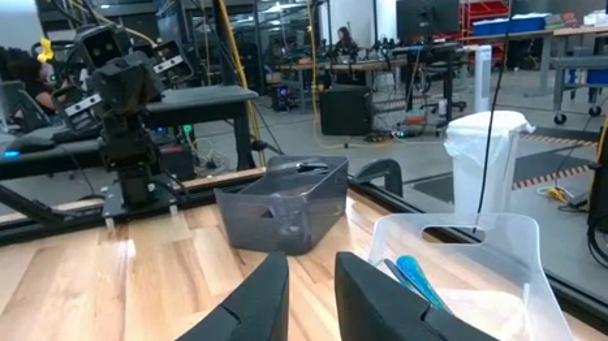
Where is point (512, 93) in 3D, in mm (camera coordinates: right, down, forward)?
(2462, -911, 5219)

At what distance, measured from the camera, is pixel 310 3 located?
482.7cm

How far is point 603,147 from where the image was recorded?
209.1 cm

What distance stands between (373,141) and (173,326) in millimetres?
4364

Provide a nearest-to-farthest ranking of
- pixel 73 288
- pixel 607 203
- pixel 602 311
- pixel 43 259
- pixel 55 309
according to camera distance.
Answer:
pixel 602 311 < pixel 55 309 < pixel 73 288 < pixel 43 259 < pixel 607 203

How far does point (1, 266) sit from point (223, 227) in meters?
0.319

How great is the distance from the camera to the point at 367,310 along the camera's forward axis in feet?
0.270

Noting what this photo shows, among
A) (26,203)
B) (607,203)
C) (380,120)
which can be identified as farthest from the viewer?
(380,120)

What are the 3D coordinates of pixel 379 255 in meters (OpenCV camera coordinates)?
(0.073, 0.084, 0.415)

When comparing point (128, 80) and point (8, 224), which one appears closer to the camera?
point (128, 80)

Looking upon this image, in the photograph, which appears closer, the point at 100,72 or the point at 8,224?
the point at 100,72

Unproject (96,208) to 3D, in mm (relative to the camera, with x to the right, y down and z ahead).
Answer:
(-368, 68, 726)

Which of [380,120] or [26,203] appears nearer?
[26,203]

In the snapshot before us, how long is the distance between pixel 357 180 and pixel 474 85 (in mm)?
4424

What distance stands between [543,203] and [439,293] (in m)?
2.662

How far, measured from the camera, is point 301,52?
503.9 centimetres

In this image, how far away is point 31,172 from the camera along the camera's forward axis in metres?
1.057

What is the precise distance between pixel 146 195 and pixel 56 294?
25.1 cm

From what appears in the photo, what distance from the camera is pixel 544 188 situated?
2.951 meters

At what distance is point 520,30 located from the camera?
458.2 cm

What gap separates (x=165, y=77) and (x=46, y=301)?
325mm

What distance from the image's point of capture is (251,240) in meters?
0.555

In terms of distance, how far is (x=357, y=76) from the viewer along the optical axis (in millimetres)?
5189
